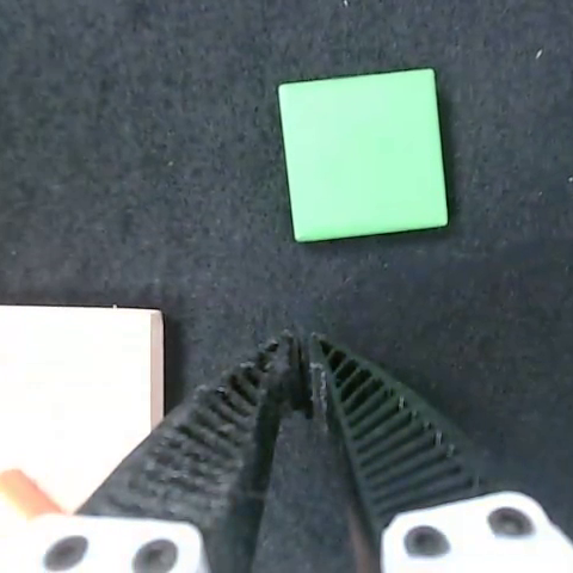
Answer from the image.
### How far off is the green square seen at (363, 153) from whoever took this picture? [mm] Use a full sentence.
From where the picture was taken, the green square seen at (363, 153) is about 125 millimeters away.

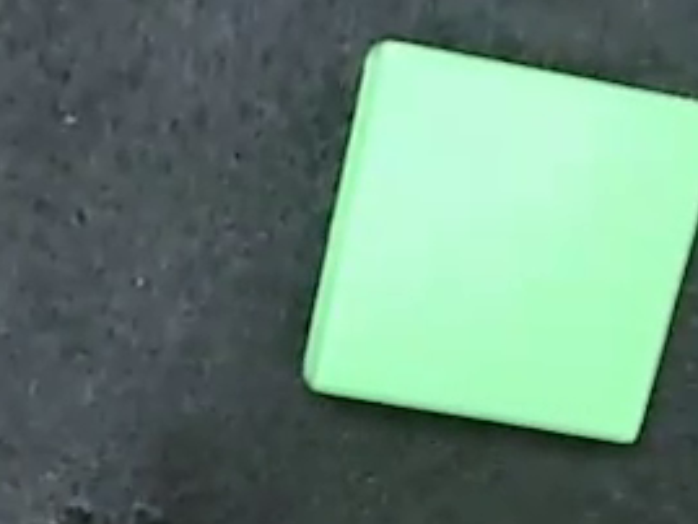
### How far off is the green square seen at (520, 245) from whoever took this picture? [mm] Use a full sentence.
From where the picture was taken, the green square seen at (520, 245) is about 120 millimeters away.

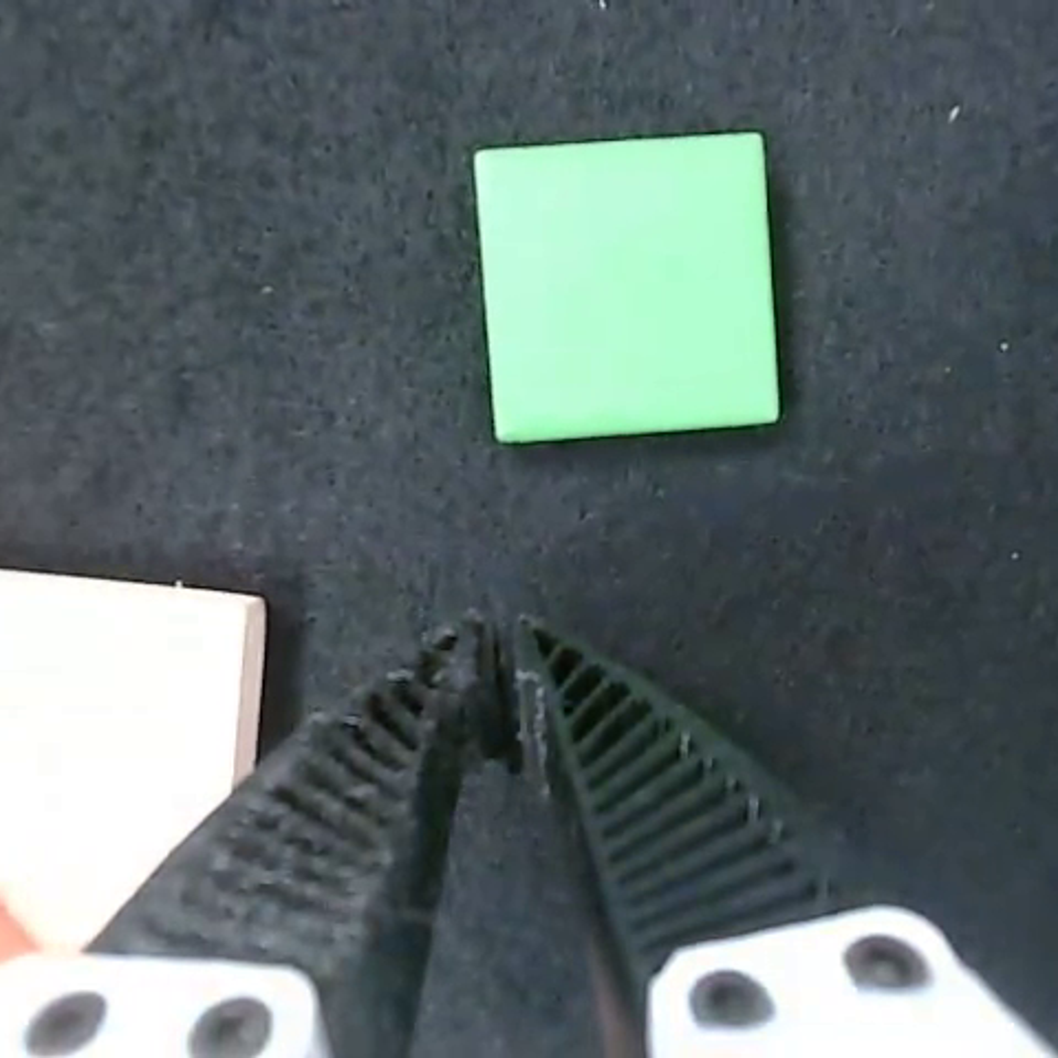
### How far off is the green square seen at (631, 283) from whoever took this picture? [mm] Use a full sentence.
From where the picture was taken, the green square seen at (631, 283) is about 125 millimeters away.

